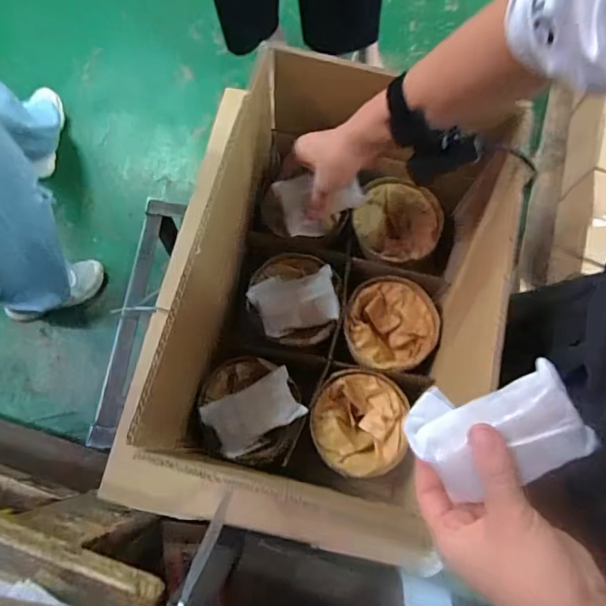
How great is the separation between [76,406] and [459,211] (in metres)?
1.042

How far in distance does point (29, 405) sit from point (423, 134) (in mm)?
1154

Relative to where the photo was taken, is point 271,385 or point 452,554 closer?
point 452,554

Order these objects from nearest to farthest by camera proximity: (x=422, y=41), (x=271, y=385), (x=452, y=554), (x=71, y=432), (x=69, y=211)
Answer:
(x=452, y=554)
(x=271, y=385)
(x=71, y=432)
(x=69, y=211)
(x=422, y=41)

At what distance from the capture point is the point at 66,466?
0.953m

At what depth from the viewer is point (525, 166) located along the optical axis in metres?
0.461

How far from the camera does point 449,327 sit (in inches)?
22.73

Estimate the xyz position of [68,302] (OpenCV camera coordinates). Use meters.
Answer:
(-0.604, -0.001, 1.249)

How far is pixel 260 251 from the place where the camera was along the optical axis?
0.601m

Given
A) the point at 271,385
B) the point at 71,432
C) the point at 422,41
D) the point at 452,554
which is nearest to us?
the point at 452,554

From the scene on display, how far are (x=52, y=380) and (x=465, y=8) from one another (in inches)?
63.86

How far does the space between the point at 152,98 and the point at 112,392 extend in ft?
3.135

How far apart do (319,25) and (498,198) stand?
99.9 cm

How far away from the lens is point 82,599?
1.354 feet

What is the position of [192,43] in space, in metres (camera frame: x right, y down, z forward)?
(-0.342, -0.800, 1.493)

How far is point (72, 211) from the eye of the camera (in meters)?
1.322

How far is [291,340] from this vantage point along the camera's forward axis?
0.584 meters

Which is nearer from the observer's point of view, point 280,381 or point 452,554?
point 452,554

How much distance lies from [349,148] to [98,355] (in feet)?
3.431

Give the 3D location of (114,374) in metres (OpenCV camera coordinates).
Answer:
(-0.383, 0.146, 0.987)

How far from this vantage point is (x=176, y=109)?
150.3cm

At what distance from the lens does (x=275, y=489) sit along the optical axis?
0.378m
